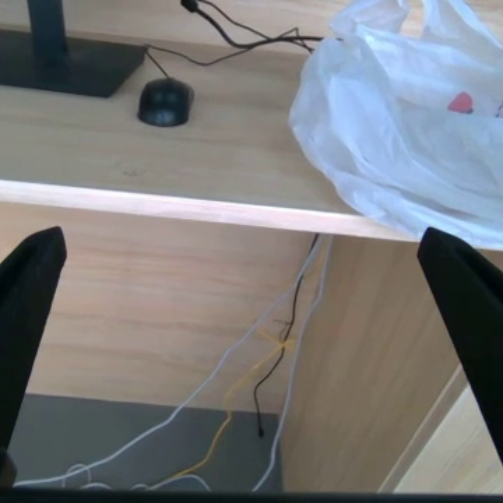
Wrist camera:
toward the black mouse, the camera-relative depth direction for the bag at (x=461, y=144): farther
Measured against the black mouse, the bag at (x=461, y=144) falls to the right in the image.
